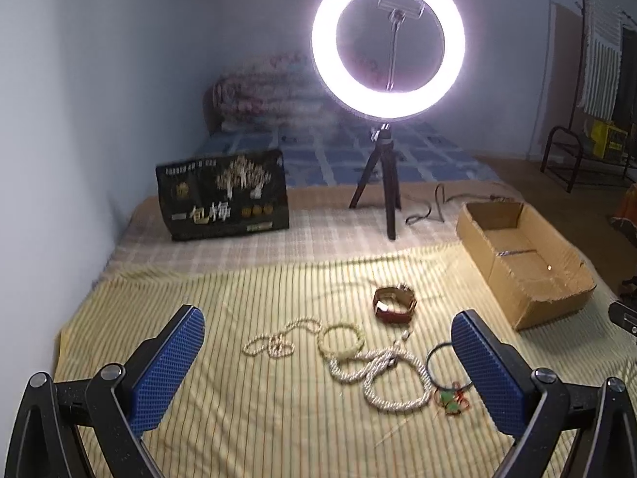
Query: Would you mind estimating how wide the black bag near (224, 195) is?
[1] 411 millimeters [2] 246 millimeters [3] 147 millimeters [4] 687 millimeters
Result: [3] 147 millimeters
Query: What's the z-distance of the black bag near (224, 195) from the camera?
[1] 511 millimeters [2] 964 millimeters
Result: [1] 511 millimeters
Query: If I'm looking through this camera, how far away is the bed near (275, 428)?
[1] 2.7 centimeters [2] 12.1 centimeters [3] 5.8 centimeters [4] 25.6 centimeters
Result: [4] 25.6 centimeters
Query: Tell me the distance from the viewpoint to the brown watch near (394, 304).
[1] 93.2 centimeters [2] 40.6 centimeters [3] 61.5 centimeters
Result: [2] 40.6 centimeters
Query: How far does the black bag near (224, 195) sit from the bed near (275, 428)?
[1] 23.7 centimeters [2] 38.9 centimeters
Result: [2] 38.9 centimeters
